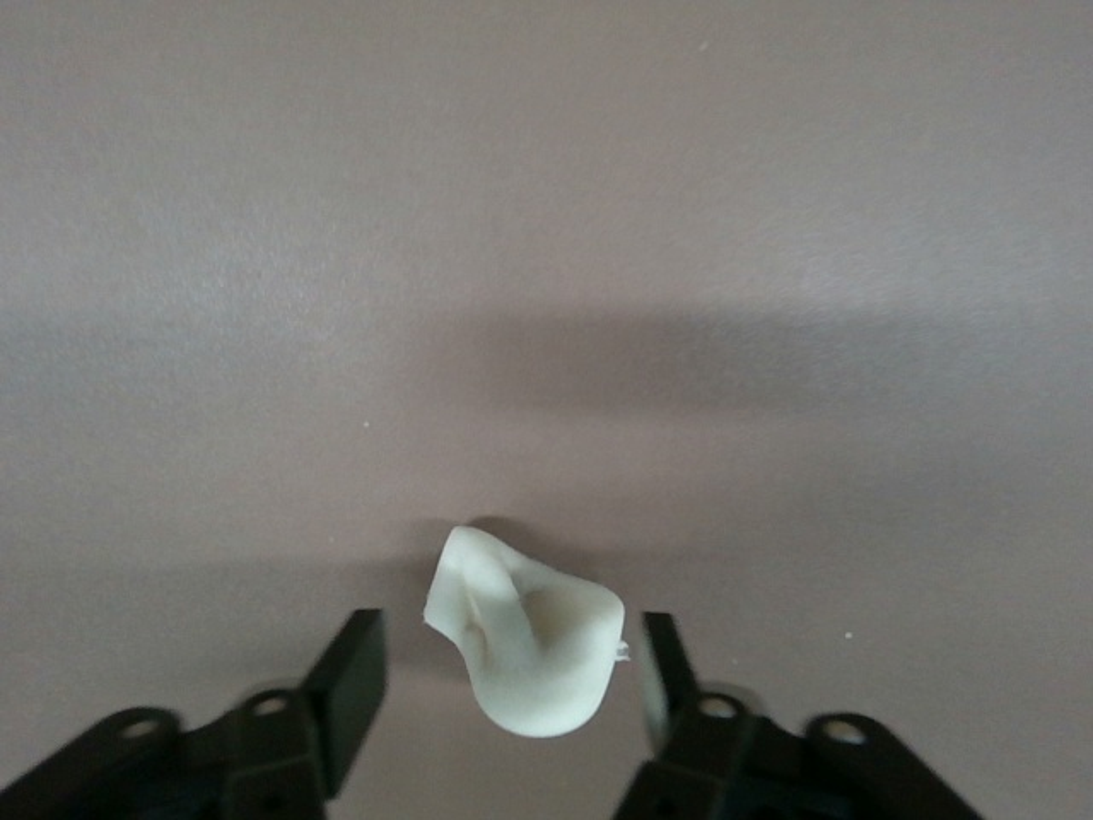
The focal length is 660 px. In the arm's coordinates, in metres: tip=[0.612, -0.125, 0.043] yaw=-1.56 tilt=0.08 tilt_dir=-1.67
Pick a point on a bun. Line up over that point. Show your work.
Bun: at (521, 650)
Spot straight below the gripper: (509, 638)
Gap right in the picture ≈ 0.003 m
Gap up in the picture ≈ -0.002 m
Picture right, in the arm's axes = (cos(yaw), sin(yaw)) = (cos(-1.56), sin(-1.56)) = (0.011, -1.000)
Picture up, in the arm's axes = (-sin(yaw), cos(yaw)) = (1.000, 0.011)
Move = gap right * picture right + gap up * picture up = 0.003 * (0.011, -1.000) + (-0.002) * (1.000, 0.011) = (-0.002, -0.003) m
Target = tip + move = (0.612, -0.125) + (-0.002, -0.003) = (0.610, -0.128) m
Distance to move = sqrt((-0.002)^2 + (-0.003)^2) = 0.004 m
Lined up already (within 0.02 m)? 0.004 < 0.02, so yes
